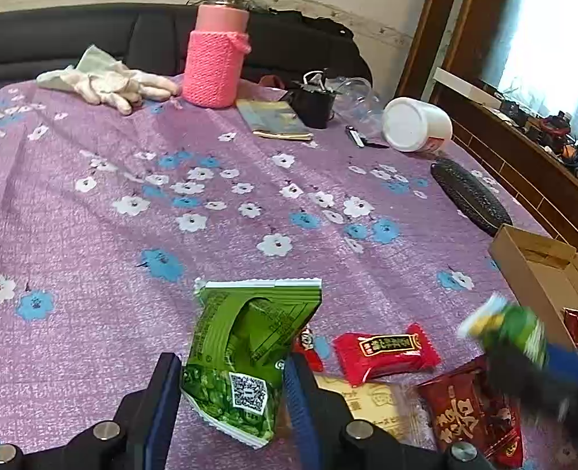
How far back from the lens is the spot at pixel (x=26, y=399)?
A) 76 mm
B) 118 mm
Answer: B) 118 mm
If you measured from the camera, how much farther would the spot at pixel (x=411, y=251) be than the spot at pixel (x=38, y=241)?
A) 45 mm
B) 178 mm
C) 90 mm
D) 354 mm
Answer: C) 90 mm
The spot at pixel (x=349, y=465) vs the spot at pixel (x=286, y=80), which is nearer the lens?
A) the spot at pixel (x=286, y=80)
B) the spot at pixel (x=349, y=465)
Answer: B) the spot at pixel (x=349, y=465)
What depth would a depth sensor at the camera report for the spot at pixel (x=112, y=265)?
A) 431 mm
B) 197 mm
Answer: B) 197 mm
